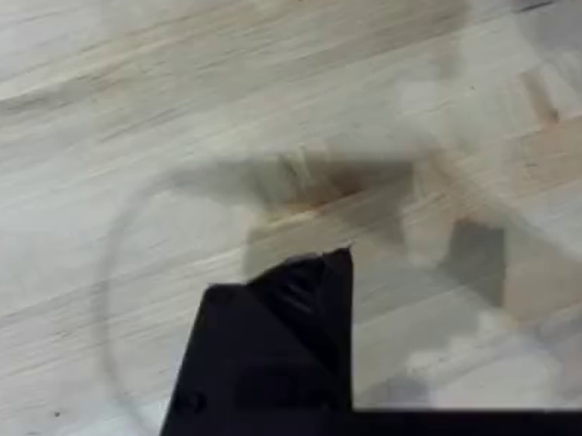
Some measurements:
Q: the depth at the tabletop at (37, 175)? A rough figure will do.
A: About 39 centimetres.
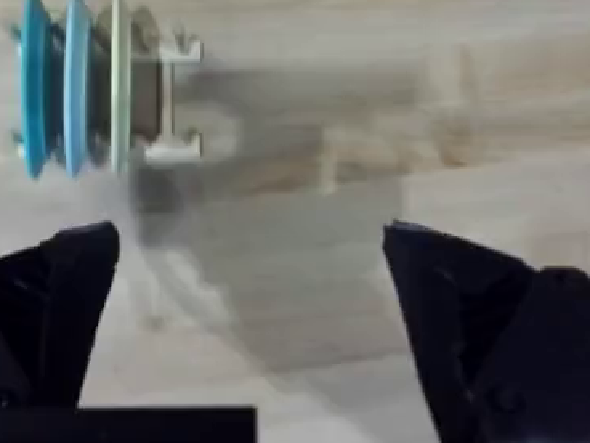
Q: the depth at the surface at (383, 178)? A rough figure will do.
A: About 45 centimetres.
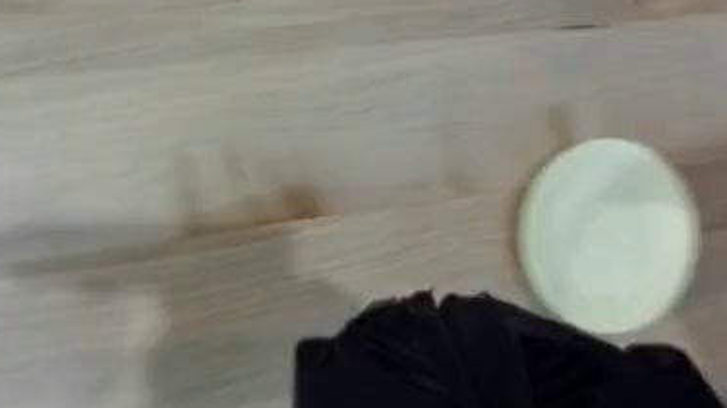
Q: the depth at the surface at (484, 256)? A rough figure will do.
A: About 42 centimetres.
